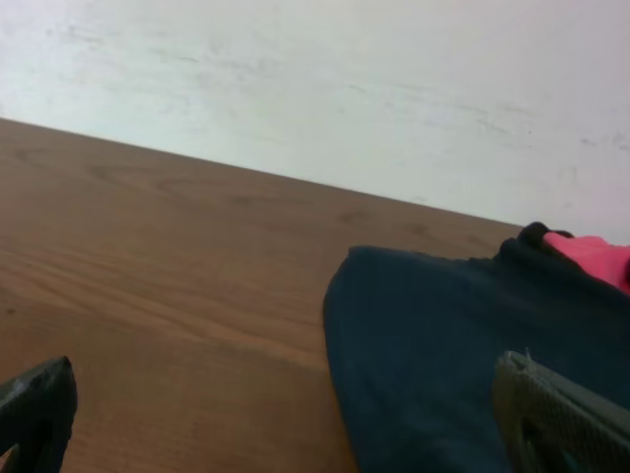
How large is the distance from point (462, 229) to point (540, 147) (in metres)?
0.140

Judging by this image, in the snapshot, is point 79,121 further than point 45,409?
Yes

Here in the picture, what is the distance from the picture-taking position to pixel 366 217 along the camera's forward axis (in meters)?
0.545

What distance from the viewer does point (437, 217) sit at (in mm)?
582

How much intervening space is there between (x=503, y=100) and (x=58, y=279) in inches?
20.81

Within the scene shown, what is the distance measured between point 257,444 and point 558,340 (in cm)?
28.1

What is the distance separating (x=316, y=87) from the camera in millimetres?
552

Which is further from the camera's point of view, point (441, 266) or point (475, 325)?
point (441, 266)

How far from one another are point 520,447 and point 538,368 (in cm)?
1.7

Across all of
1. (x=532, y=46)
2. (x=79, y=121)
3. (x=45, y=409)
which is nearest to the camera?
(x=45, y=409)

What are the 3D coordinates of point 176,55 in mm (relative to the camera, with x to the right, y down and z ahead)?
(-184, -241, 551)

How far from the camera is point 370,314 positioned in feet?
1.224

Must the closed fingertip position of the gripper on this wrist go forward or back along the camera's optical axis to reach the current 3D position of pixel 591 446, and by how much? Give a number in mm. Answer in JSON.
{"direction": "back", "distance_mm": 24}

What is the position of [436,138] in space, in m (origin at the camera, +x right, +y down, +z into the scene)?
(0.157, -0.127, 0.567)

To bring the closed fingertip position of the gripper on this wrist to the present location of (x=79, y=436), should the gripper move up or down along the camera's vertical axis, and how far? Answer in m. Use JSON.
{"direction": "down", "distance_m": 0.083}

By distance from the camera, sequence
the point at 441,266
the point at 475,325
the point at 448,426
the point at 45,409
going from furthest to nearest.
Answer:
the point at 441,266 > the point at 475,325 > the point at 448,426 > the point at 45,409

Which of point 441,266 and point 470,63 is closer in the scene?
point 441,266

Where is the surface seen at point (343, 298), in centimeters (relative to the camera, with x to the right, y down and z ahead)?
(2.5, 5.6, 38.6)

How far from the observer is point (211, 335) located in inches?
12.75

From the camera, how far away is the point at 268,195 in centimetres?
54.9

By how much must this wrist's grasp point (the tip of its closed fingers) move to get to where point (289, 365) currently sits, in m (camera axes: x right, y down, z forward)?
(-0.011, 0.061, 0.219)

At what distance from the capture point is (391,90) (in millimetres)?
544

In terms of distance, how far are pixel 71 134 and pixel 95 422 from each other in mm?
506

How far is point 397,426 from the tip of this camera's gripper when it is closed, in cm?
21.2

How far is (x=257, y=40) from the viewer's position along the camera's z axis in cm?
53.2

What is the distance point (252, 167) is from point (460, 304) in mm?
347

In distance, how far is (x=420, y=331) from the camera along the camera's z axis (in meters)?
0.366
